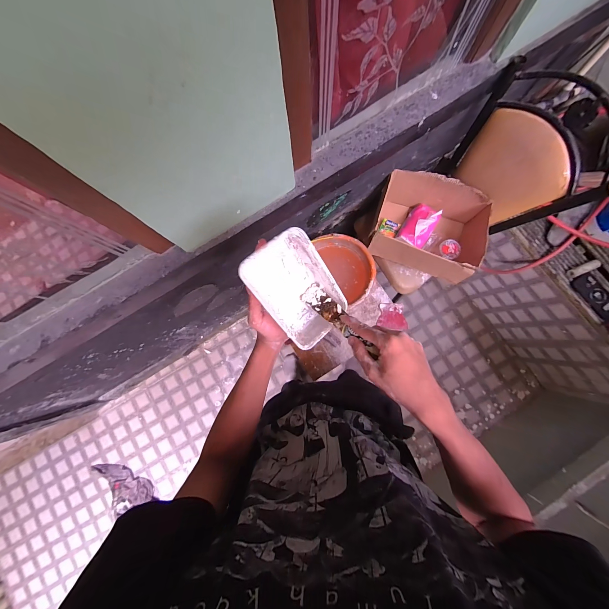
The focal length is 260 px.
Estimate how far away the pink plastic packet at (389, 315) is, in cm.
105.7
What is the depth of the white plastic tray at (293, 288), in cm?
40.3
